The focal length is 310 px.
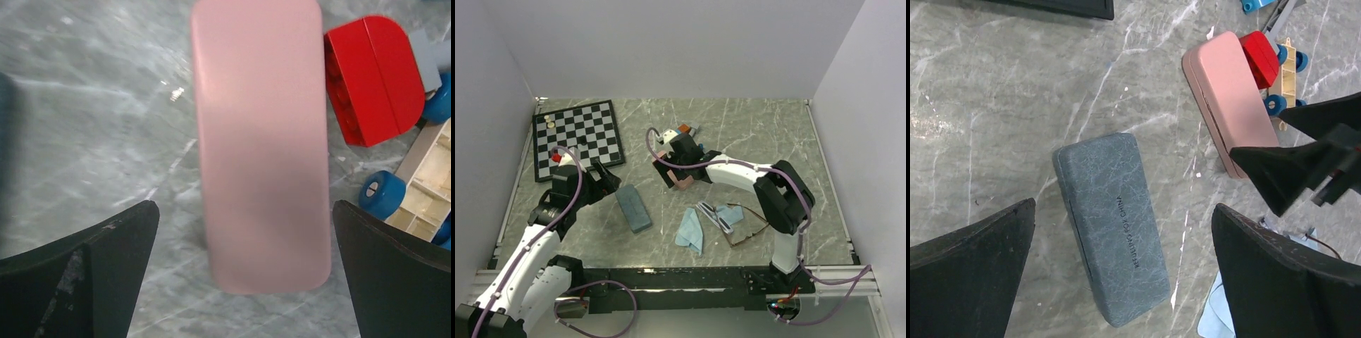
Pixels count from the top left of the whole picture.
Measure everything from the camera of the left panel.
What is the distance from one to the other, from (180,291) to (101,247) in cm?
11.8

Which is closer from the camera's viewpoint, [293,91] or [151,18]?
[293,91]

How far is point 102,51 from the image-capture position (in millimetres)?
188

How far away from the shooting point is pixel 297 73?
0.503 ft

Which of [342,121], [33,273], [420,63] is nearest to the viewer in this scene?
[33,273]

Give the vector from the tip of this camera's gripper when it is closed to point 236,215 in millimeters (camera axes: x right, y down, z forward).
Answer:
(-2, 7, 16)

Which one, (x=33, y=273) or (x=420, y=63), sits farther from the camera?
(x=420, y=63)

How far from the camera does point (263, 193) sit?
0.162 m

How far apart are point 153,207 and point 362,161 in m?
0.129

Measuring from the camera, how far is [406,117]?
15.1cm

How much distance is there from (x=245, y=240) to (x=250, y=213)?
0.051 feet

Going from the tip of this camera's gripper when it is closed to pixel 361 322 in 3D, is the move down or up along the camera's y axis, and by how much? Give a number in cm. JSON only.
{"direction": "down", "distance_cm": 3.9}

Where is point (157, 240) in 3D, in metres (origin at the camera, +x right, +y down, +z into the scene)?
(-0.043, 0.046, 0.201)

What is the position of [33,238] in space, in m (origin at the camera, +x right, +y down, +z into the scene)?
(-0.121, 0.044, 0.205)

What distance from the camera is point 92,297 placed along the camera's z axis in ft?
0.317

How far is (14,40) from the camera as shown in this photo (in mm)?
189

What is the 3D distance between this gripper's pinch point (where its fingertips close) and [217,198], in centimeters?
2.0

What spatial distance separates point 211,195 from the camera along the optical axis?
16.5 centimetres

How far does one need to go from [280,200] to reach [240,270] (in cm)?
4.5

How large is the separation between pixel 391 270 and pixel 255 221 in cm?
8.8

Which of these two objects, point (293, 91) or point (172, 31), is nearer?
point (293, 91)

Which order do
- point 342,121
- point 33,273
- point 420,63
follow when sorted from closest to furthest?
point 33,273 → point 420,63 → point 342,121

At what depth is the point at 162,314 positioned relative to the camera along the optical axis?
0.681ft

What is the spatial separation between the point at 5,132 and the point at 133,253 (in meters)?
0.129

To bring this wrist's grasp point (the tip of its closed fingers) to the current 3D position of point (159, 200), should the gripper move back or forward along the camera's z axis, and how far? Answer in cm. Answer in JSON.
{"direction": "forward", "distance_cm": 4.8}

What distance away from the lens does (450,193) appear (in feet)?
0.554

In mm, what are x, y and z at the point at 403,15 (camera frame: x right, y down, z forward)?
(108, -94, 175)
